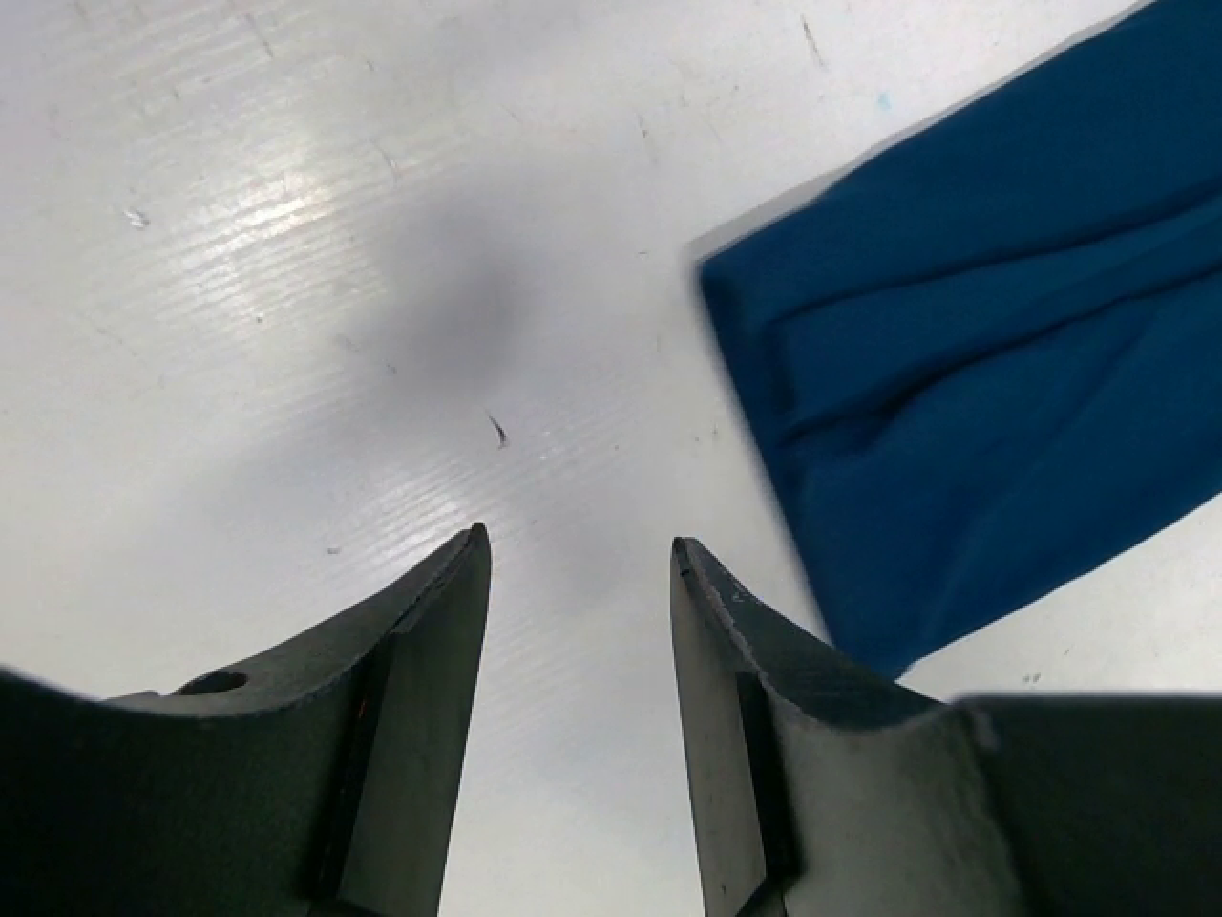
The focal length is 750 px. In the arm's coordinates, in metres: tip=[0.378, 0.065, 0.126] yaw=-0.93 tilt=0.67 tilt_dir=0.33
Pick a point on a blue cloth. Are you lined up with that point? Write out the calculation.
Blue cloth: at (974, 342)
Where the gripper would land if it went straight down: (516, 432)
Error right in the image: about 0.178 m
Error up in the image: about 0.029 m
Image right, in the arm's axes = (cos(yaw), sin(yaw)) = (cos(-0.93), sin(-0.93)) = (0.598, -0.802)
Image up, in the arm's axes = (-sin(yaw), cos(yaw)) = (0.802, 0.598)
Move = error right * image right + error up * image up = 0.178 * (0.598, -0.802) + 0.029 * (0.802, 0.598) = (0.130, -0.125) m
Goal = tip + move = (0.378, 0.065) + (0.130, -0.125) = (0.508, -0.060) m
Distance to move = sqrt(0.130^2 + (-0.125)^2) = 0.180 m
Lined up (within 0.02 m)? 0.180 >= 0.02, so no
